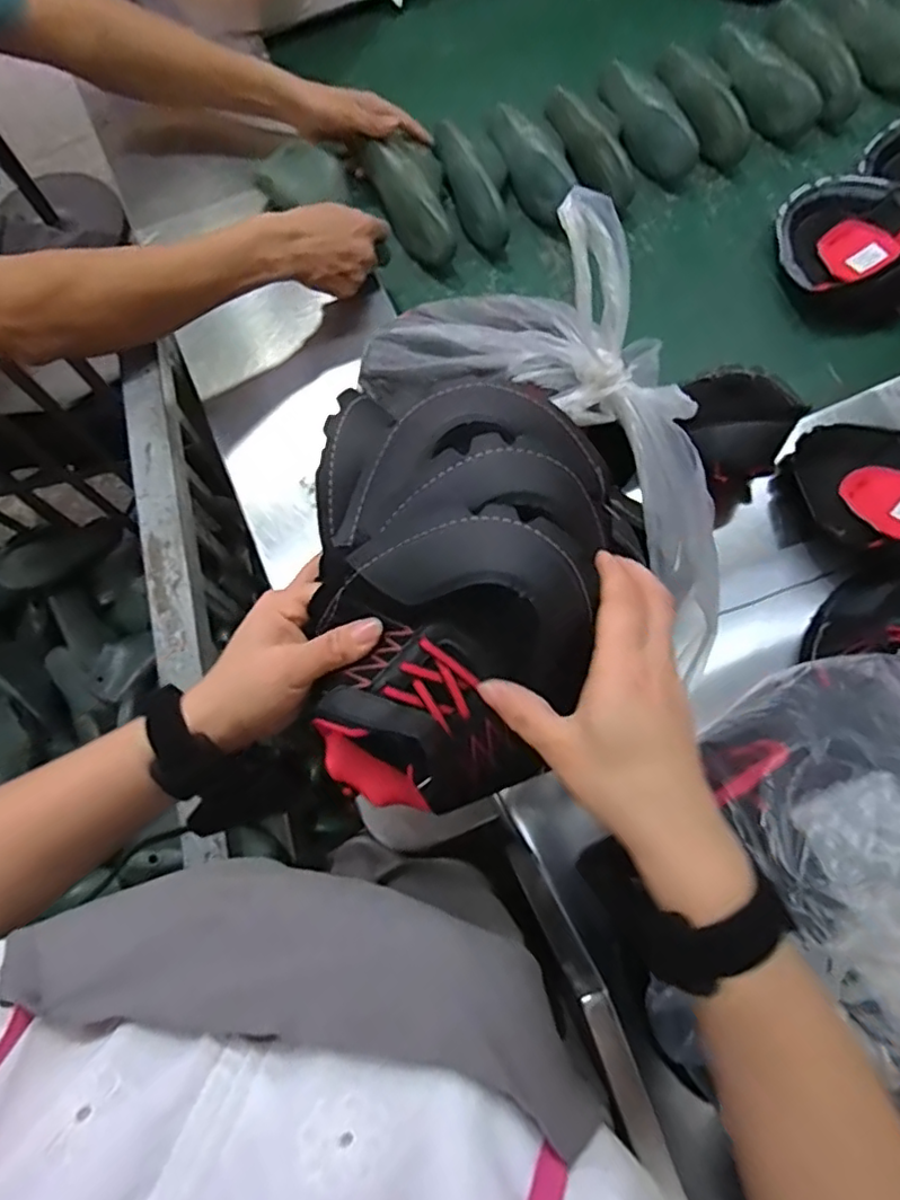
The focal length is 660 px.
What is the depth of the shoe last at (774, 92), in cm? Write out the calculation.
Opposite edges: (717, 31), (810, 130)
True span ≈ 17.5 cm
Span in the image = √((810 − 717)² + (130 − 31)²) = 136 px
Distance = focal length × true span / span in the image = 660 × 17.5 / 136 = 84.9 cm
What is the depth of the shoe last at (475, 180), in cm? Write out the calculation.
Opposite edges: (447, 119), (498, 256)
True span ≈ 18.0 cm
Span in the image = √((498 − 447)² + (256 − 119)²) = 146 px
Distance = focal length × true span / span in the image = 660 × 18.0 / 146 = 81.4 cm
